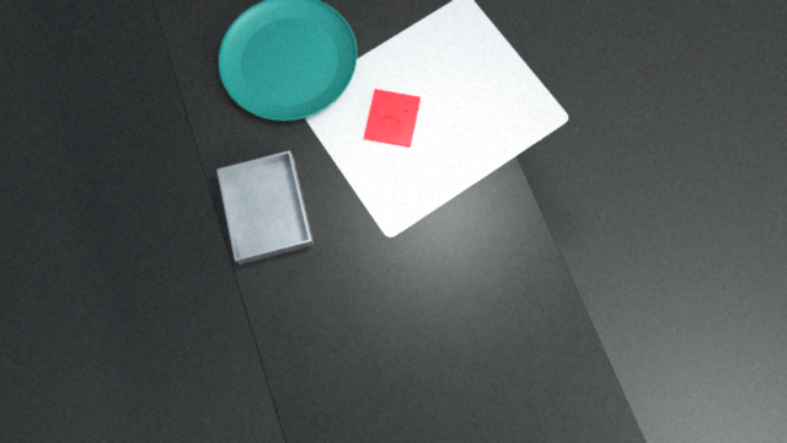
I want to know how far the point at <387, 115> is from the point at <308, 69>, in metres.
0.17
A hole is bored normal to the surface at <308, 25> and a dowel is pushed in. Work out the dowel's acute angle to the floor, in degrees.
88
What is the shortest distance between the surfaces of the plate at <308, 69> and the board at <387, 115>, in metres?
0.04
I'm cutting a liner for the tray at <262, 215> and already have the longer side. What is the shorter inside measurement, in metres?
0.12
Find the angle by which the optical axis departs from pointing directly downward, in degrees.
15
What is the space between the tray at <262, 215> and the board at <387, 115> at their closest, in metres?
0.13
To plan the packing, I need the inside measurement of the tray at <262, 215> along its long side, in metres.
0.16
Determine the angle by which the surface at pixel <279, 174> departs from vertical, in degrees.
90
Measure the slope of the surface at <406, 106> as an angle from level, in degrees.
0
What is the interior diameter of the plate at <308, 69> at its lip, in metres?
0.24
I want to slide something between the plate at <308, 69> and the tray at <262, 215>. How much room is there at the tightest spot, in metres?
0.06
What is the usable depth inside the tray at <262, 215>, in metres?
0.03
